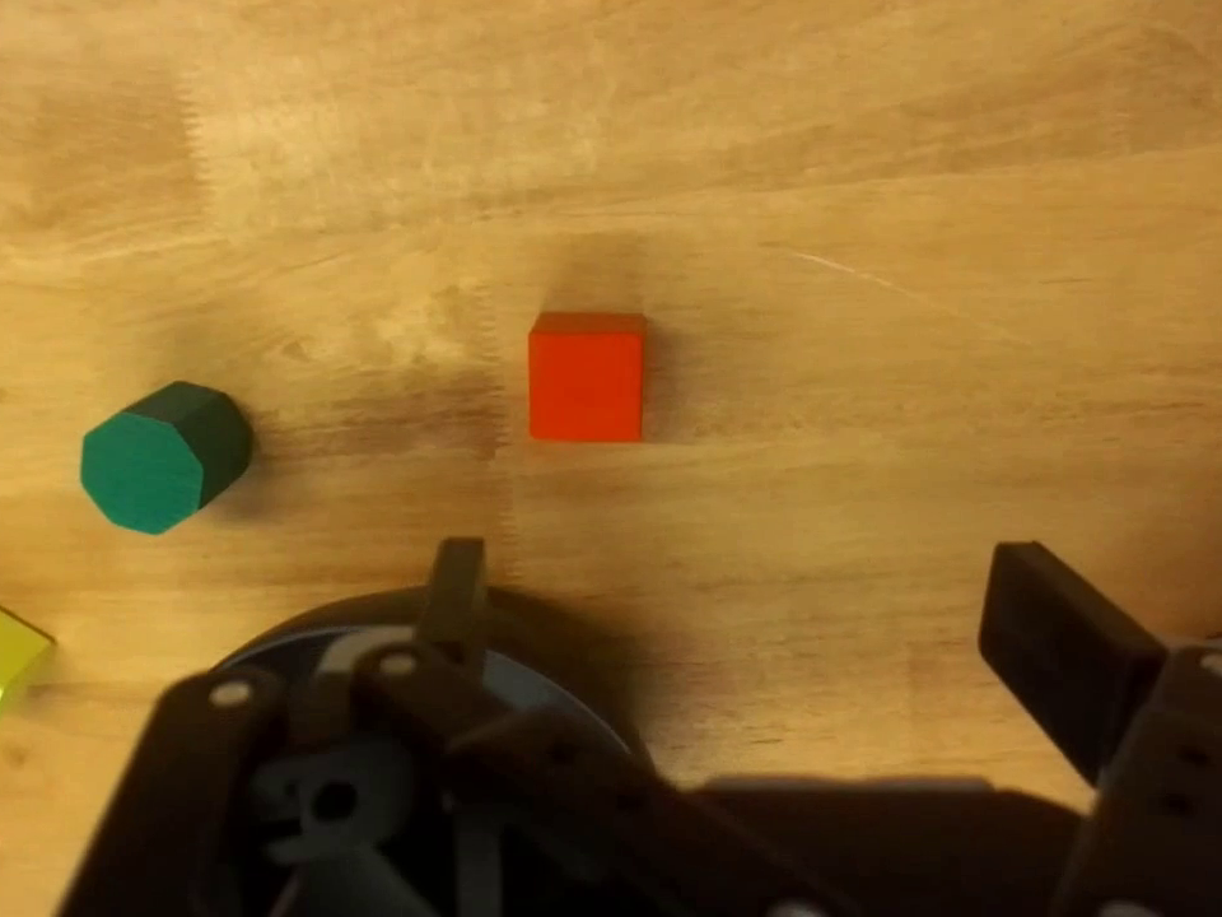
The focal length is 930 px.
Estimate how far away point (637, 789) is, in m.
0.087
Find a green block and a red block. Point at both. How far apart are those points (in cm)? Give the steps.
Green block: pixel (172, 447), depth ≈ 27.5 cm
Red block: pixel (584, 341), depth ≈ 26.1 cm
Difference in the image plane ≈ 12.4 cm
Depth difference = 27.5 - 26.1 = 1.4 cm
Distance = √(difference in the image plane² + depth difference²) = √(12.4² + 1.4²) = 12.5 cm
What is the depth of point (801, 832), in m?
0.089
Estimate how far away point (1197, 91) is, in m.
0.253
